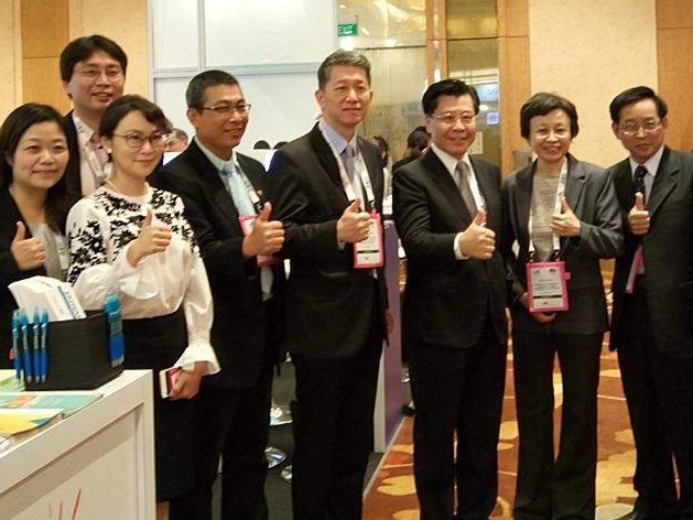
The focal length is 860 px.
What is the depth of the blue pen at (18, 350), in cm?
156.6
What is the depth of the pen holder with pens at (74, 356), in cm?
154.6
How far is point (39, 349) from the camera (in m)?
1.541
